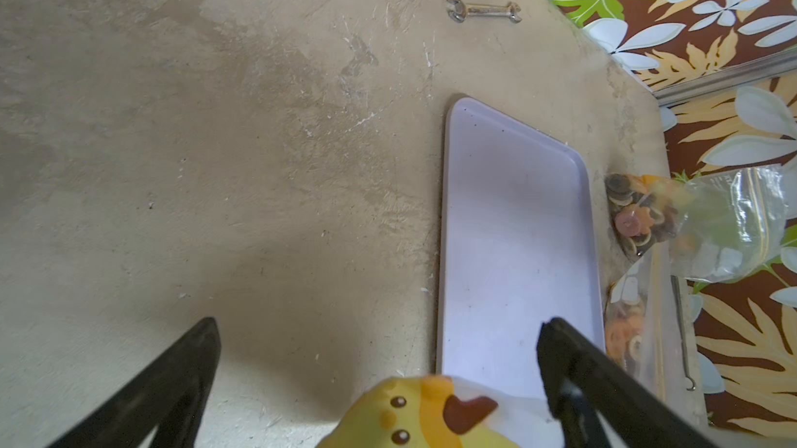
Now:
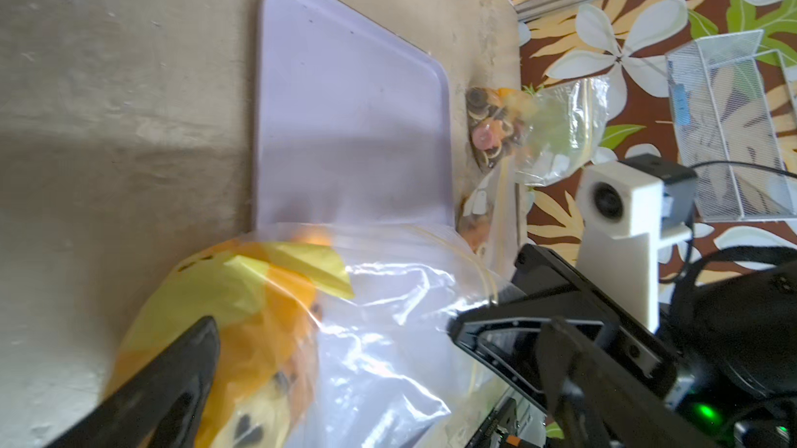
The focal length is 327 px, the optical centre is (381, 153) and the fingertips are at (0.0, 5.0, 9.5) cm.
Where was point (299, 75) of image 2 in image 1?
[469, 164]
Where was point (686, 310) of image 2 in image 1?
out of view
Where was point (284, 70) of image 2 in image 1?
[460, 161]
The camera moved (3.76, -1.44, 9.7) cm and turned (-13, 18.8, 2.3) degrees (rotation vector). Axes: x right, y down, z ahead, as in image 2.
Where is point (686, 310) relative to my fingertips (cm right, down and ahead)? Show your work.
Match in image 1: out of view, so can't triangulate
Depth ~ 20.9 cm
Right of the camera ~ 19.6 cm
Down from the camera ~ 9.4 cm
From the fingertips = (right, down, depth) - fingertips = (19.6, 9.4, 20.9) - (0.0, 5.0, 9.5) = (19.6, 4.4, 11.4) cm
Between the fingers? no
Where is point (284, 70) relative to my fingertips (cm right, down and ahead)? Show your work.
Match in image 1: (460, 161)
Lens distortion: small
Without the rotation = (460, 161) rotated by (13, -18.8, -2.3) degrees = (350, 85)
Shift in x = 350 - 284 = 66 px
Pixels from centre = 350 - 381 = -31 px
Depth = (focal length * move right - pixels from centre * move ahead) / shift = (327 * 3.76 - (-31) * 9.7) / 66 = (1229.52 - (-300.7)) / 66 = 1530.22 / 66 = 23.2 cm
Right of the camera ~ -6.9 cm
Down from the camera ~ -5.5 cm
From the fingertips = (right, down, depth) - fingertips = (-6.9, -5.5, 23.2) - (0.0, 5.0, 9.5) = (-6.9, -10.5, 13.7) cm
Between the fingers? no
